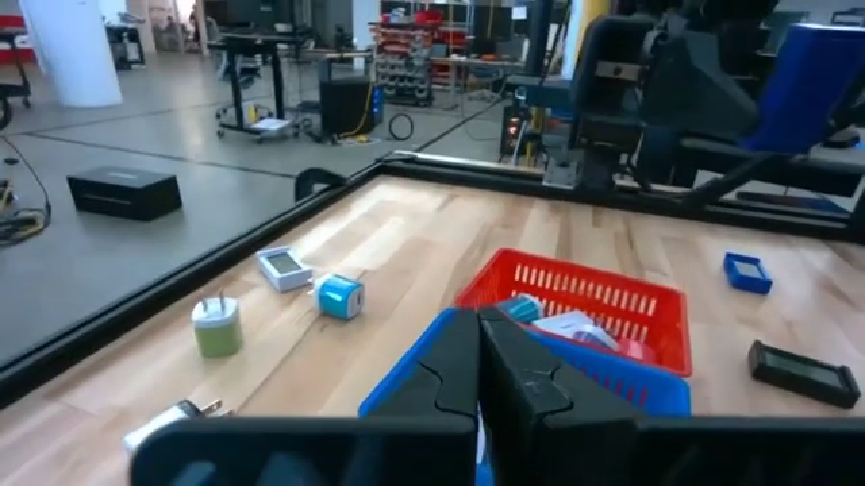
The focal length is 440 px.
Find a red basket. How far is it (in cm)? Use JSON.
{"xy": [635, 308], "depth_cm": 35.7}
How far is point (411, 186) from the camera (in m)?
0.717
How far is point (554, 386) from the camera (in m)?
0.065
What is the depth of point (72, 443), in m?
0.254
